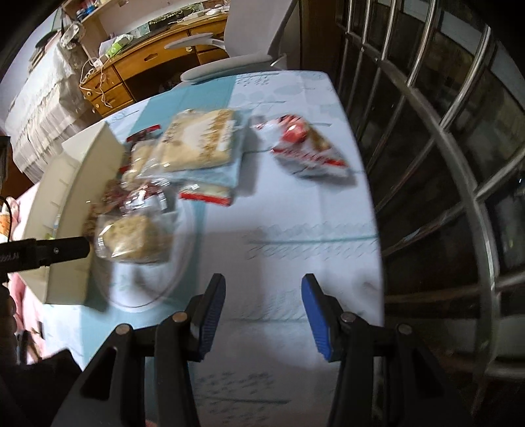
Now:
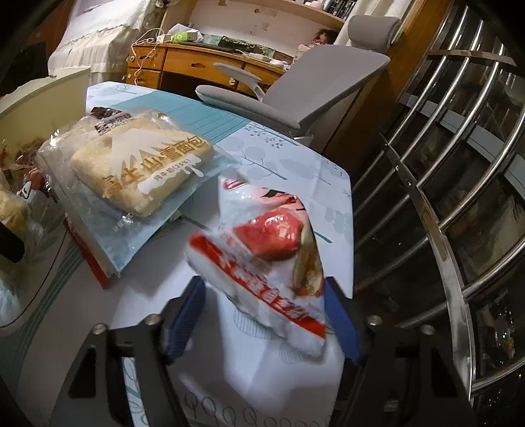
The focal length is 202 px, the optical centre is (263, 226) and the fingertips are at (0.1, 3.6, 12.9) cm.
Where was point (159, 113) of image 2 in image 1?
[188, 112]
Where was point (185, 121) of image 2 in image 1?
[196, 103]
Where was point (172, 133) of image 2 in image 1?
[208, 116]
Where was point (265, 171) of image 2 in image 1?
[269, 104]
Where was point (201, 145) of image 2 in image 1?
[228, 112]
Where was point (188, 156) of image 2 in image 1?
[228, 122]
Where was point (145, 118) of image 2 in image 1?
[184, 119]
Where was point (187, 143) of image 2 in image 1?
[220, 116]
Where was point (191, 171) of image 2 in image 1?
[236, 128]
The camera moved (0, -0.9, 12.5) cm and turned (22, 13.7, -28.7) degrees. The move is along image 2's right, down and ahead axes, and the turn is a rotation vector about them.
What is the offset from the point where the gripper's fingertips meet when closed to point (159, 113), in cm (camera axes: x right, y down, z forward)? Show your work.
Same point in image 1: (188, 112)
Lens distortion: too large to triangulate
Depth ≈ 15.7 cm
Right of the camera ≈ -10.3 cm
Down from the camera ≈ -11.1 cm
Offset = (right, down, depth) - fingertips = (-10.3, -11.1, 15.7) - (0.1, 3.6, 12.9) = (-10.4, -14.7, 2.8) cm
Is that point where the fingertips would close? no
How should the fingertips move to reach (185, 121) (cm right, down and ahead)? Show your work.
Same point in image 1: (196, 103)
Lens distortion: too large to triangulate
Depth ≈ 25.2 cm
Right of the camera ≈ -11.6 cm
Down from the camera ≈ -15.5 cm
Offset = (right, down, depth) - fingertips = (-11.6, -15.5, 25.2) - (0.1, 3.6, 12.9) = (-11.7, -19.1, 12.3) cm
Is that point where the fingertips would close? no
